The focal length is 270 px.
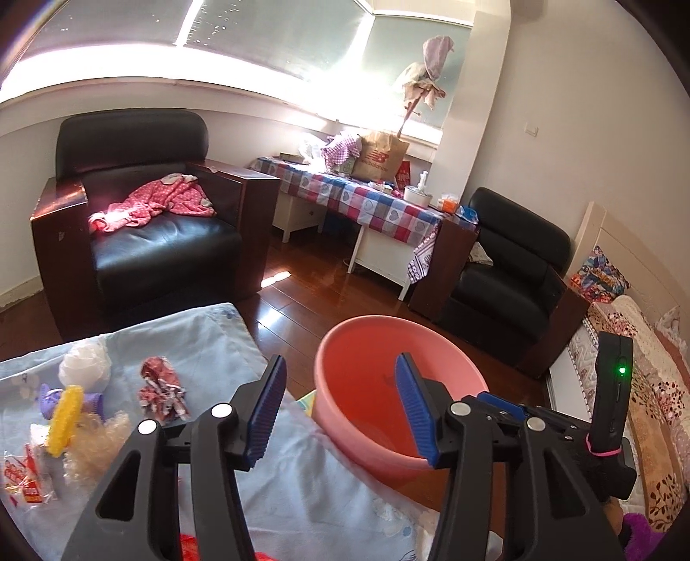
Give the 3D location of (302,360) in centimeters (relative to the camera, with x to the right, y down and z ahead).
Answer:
(-14.4, 23.9, 93.1)

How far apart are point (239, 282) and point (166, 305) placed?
0.34m

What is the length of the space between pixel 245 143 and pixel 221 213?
0.83 m

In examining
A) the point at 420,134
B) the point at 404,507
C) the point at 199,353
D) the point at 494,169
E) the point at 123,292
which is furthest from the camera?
the point at 420,134

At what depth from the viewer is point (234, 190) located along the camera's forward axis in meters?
0.84

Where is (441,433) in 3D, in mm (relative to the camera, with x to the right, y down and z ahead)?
(29, 41, 67)

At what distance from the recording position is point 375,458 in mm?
193

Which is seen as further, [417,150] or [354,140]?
[417,150]

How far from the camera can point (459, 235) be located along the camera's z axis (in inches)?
44.82

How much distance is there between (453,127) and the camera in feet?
4.68

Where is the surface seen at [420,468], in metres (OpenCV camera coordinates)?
(0.067, 0.151, 0.187)

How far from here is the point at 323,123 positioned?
6.079ft

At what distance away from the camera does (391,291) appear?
154.5cm

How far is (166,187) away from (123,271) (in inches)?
19.48

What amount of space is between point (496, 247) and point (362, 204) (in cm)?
85.0

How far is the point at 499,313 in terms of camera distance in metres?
1.12

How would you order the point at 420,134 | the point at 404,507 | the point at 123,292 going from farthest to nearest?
the point at 420,134, the point at 123,292, the point at 404,507

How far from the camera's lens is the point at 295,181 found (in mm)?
1513

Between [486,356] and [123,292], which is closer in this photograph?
[123,292]

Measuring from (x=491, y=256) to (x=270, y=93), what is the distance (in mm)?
1710

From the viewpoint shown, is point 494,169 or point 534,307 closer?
point 534,307

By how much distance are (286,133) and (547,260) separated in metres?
1.98

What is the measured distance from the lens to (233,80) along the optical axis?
3.370ft
